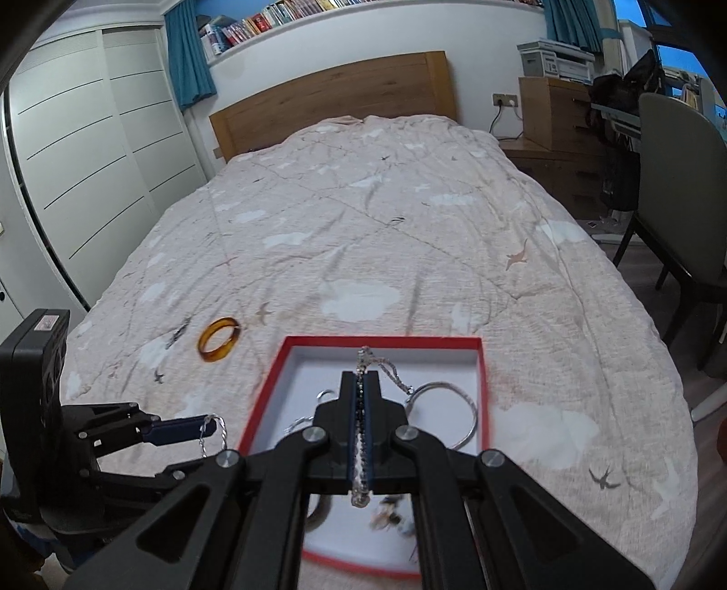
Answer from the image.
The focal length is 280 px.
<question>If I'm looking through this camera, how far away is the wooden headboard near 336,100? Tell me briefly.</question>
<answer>The depth is 132.7cm.</answer>
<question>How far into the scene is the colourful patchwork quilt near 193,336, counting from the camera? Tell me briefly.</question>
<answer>There isn't a colourful patchwork quilt in this view.</answer>
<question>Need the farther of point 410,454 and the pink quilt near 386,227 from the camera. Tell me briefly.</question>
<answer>The farther one is the pink quilt near 386,227.</answer>
